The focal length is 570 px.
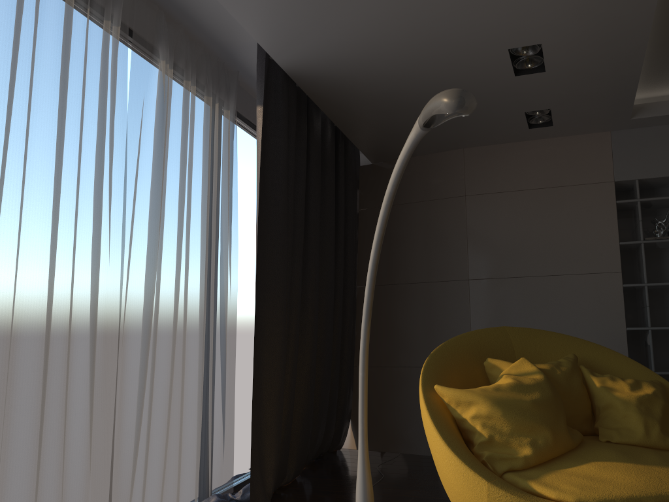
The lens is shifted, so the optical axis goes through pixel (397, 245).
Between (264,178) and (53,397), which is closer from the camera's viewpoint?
(53,397)

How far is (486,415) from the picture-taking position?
243 centimetres

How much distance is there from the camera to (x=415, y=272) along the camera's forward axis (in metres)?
4.87

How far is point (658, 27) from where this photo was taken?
3.31 m

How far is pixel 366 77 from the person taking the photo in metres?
3.45

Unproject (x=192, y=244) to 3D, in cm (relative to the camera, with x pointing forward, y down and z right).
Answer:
(326, 0, -116)

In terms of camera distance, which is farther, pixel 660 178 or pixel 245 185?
pixel 660 178

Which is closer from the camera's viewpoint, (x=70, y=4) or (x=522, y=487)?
(x=522, y=487)

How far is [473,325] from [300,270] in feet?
5.08

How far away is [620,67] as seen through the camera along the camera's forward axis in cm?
339

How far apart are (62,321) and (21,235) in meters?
0.37

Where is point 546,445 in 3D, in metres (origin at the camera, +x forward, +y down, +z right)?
(2.39, 0.83, 0.62)

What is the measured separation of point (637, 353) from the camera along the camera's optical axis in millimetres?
4526

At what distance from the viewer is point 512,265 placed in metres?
4.56

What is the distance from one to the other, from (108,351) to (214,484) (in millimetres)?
1246

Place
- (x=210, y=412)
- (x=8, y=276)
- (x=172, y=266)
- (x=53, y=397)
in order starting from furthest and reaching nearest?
(x=210, y=412), (x=172, y=266), (x=53, y=397), (x=8, y=276)

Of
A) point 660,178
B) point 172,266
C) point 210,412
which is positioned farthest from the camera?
point 660,178

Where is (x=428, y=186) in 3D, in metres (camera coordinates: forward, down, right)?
(4.92, -0.50, 0.26)

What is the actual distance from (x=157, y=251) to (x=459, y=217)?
102 inches

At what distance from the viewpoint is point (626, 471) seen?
7.49 ft

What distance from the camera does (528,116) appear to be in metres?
4.28

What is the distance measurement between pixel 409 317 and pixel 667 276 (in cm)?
209

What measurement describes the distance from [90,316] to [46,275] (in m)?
0.29
